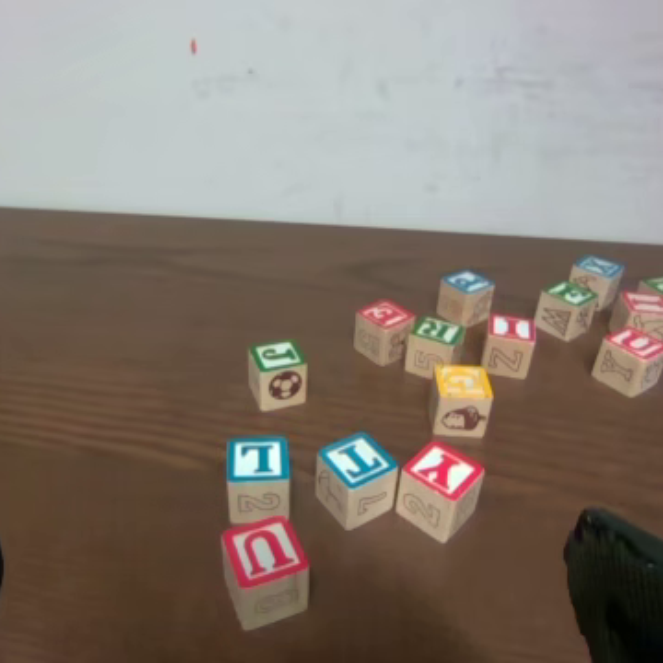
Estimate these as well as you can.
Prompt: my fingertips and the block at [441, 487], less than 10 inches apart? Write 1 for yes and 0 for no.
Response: 1

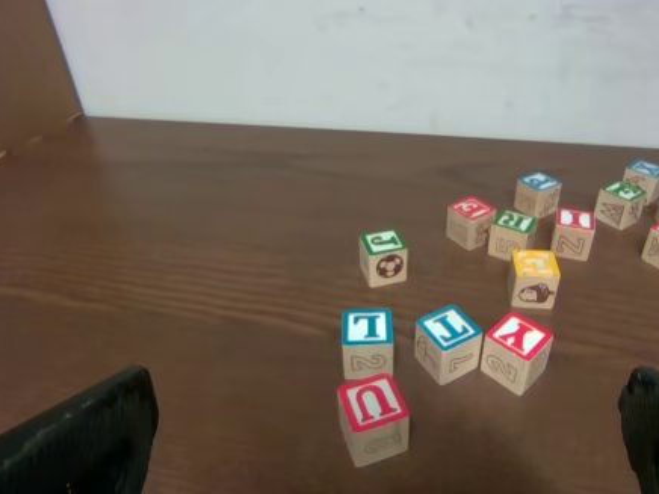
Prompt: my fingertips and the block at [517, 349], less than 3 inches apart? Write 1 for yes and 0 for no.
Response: 0

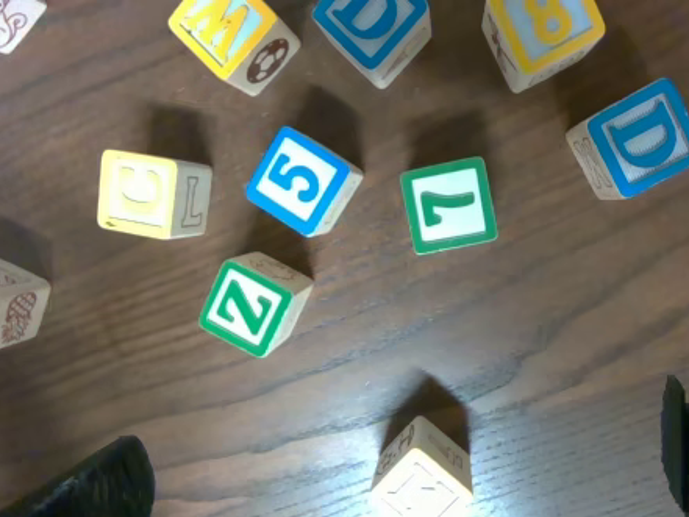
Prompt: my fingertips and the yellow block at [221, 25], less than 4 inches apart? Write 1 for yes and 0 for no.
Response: 0

